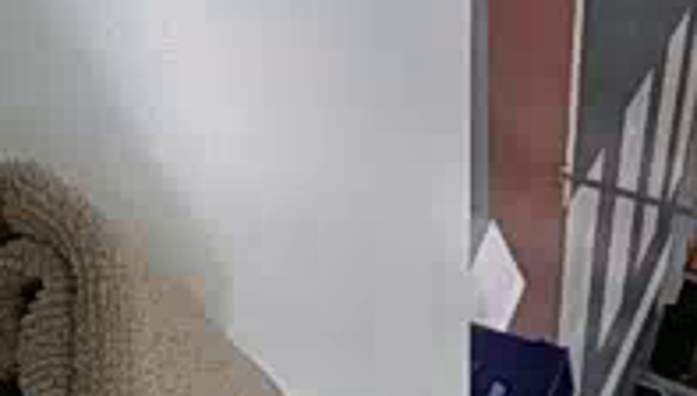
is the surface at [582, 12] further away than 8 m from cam No.
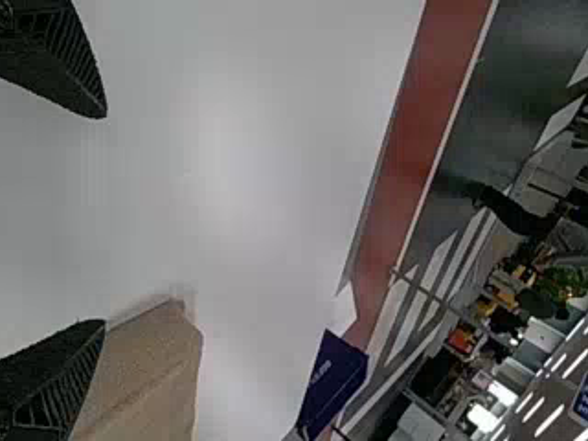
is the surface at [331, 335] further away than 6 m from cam No.
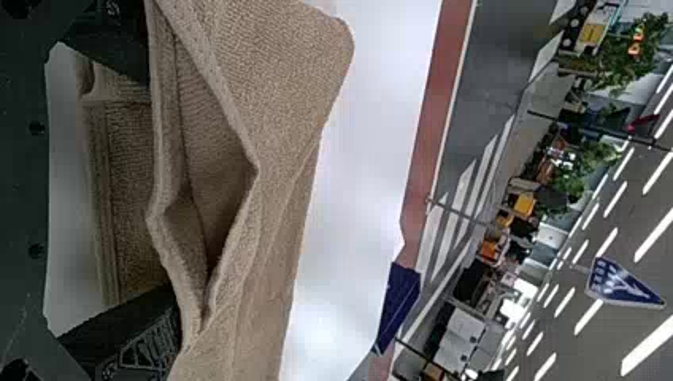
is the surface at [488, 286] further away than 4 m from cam Yes.
